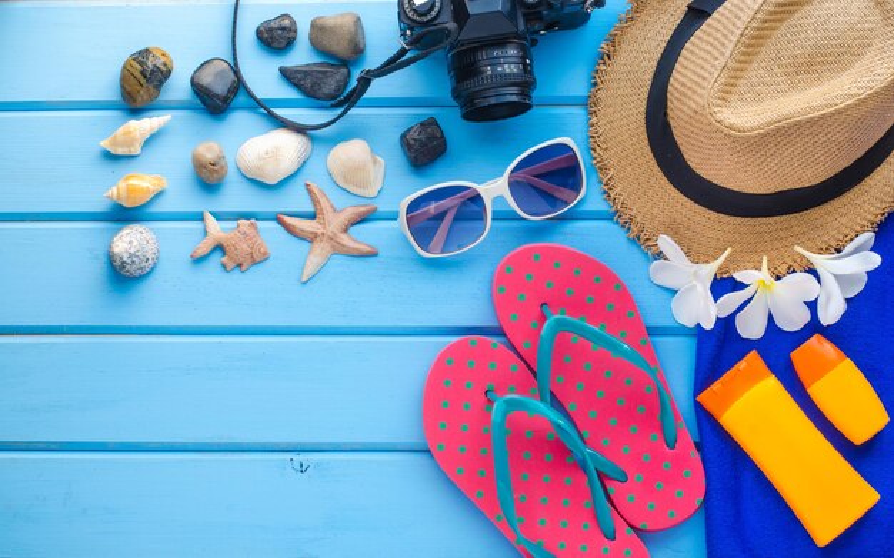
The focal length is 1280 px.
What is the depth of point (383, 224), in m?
1.031
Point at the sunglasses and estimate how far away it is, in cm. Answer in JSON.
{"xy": [474, 201], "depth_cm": 101.3}
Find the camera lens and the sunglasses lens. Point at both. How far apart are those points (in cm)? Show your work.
Camera lens: at (491, 80), depth ≈ 95.5 cm
Sunglasses lens: at (447, 219), depth ≈ 101.1 cm
Difference in the image plane ≈ 10.6 cm
Depth difference = 101.1 − 95.5 = 5.6 cm
Straight-line distance = √(difference in the image plane² + depth difference²) = √(10.6² + 5.6²) = 12.0 cm
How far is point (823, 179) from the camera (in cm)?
97.6
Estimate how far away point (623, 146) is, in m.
1.017
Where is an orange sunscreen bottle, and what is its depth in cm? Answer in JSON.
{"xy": [789, 450], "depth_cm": 100.2}
